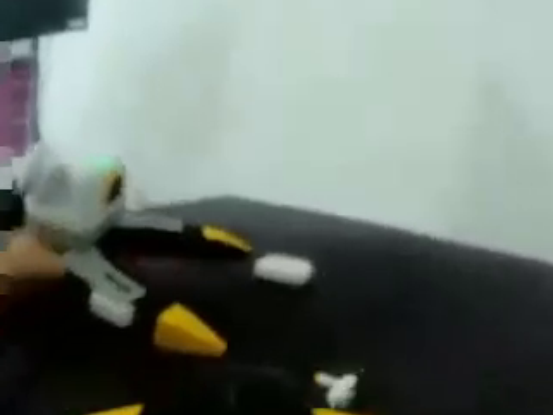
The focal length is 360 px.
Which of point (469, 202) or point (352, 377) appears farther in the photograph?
point (469, 202)

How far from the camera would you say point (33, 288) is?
0.857 feet

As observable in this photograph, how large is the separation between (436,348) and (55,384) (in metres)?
0.279

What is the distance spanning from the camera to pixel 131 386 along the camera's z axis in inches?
7.77

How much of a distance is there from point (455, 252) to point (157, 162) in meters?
0.922

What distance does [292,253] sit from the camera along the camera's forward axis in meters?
0.482

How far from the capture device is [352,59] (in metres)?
0.646

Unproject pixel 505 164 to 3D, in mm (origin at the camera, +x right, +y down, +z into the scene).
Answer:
(370, -78, 502)

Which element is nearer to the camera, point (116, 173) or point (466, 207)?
point (116, 173)

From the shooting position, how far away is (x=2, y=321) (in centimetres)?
24.9

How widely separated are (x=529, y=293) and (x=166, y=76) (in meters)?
1.028

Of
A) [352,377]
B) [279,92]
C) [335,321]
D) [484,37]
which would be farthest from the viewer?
[279,92]

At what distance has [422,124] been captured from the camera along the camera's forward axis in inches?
23.09

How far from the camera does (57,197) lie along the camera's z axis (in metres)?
0.226

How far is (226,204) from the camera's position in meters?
0.829

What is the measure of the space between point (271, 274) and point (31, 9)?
65.4 centimetres

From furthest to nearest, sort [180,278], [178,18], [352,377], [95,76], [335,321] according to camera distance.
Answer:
1. [95,76]
2. [178,18]
3. [180,278]
4. [335,321]
5. [352,377]

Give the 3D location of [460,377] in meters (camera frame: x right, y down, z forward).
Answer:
(0.134, 0.114, 0.212)

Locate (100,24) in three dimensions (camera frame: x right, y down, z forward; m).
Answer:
(-0.673, -0.762, 1.217)

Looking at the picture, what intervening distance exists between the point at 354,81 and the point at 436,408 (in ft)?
1.949

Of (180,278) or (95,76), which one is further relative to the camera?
(95,76)

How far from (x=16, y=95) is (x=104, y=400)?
66.9 cm

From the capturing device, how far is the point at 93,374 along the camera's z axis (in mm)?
204
